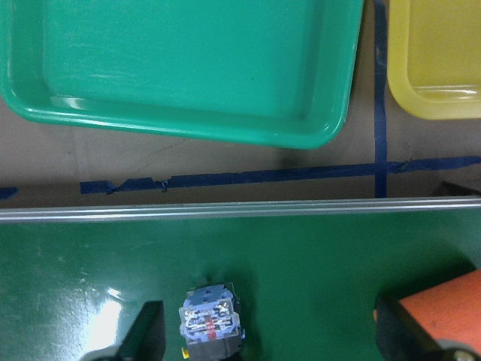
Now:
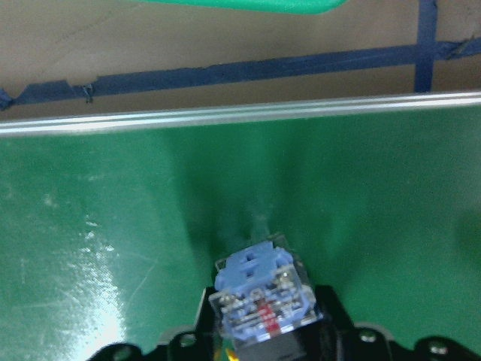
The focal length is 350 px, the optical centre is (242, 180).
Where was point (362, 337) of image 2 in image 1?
on the gripper
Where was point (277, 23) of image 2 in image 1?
[286, 149]
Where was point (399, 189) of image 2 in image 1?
[357, 258]
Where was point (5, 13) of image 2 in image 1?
[120, 137]
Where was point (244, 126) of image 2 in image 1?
[267, 218]
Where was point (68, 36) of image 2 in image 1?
[157, 152]
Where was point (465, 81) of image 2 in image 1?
[409, 186]
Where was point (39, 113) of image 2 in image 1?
[131, 197]
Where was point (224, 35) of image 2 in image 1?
[253, 155]
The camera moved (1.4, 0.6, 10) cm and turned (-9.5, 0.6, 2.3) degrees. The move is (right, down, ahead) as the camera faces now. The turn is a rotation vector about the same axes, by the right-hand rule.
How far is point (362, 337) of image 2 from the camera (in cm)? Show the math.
Same point in image 1: it moves with the camera, so can't triangulate
Estimated depth: about 10.9 cm
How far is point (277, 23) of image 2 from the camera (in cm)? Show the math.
Same point in image 1: (286, 149)
Lens distortion: small
Corrected for the turn = (286, 149) rotated by (9.5, -0.6, -2.3) degrees = (281, 87)
Disparity in y = 87 - 23 = 64 px
Pixels from centre = 87 - 180 = -93 px
Depth = (focal length * move down - pixels from centre * move ahead) / disparity = (350 * 0.6 - (-93) * 10) / 64 = (210 - (-930)) / 64 = 1140 / 64 = 17.8 cm
